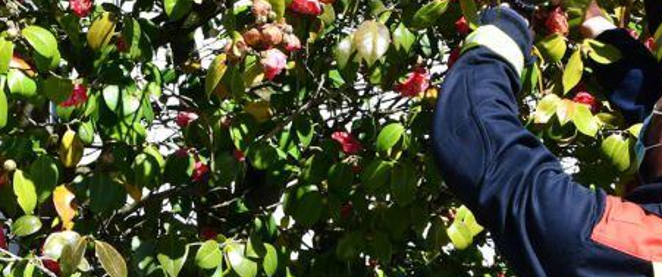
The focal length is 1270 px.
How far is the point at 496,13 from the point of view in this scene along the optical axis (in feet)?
7.61

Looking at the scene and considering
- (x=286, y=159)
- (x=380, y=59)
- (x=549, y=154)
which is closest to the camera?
(x=549, y=154)

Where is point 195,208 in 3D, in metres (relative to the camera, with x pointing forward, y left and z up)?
(3.45, 0.36, -0.19)

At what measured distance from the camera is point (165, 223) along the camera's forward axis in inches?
129

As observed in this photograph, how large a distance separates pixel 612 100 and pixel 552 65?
145 millimetres

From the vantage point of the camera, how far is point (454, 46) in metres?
2.87

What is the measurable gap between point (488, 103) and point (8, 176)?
3.80ft

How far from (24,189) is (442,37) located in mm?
961

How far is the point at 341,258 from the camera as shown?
2.84 m

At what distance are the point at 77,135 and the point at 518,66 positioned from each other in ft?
3.51

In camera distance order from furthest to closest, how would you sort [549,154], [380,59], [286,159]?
1. [286,159]
2. [380,59]
3. [549,154]

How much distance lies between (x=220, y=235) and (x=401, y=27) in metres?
0.72

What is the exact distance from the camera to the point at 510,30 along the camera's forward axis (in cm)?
227

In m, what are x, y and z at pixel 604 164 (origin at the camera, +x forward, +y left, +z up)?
(2.70, -0.58, -0.06)

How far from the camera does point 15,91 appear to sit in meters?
2.46

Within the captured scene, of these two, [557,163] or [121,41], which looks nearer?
[557,163]

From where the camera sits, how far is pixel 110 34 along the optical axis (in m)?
2.73

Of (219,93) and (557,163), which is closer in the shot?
(557,163)

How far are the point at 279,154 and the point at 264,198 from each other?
584mm

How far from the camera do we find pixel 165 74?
302cm

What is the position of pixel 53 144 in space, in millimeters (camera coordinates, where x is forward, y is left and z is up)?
(2863, 619, -13)

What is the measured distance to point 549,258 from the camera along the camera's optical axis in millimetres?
1958

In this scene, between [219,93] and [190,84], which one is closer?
[219,93]
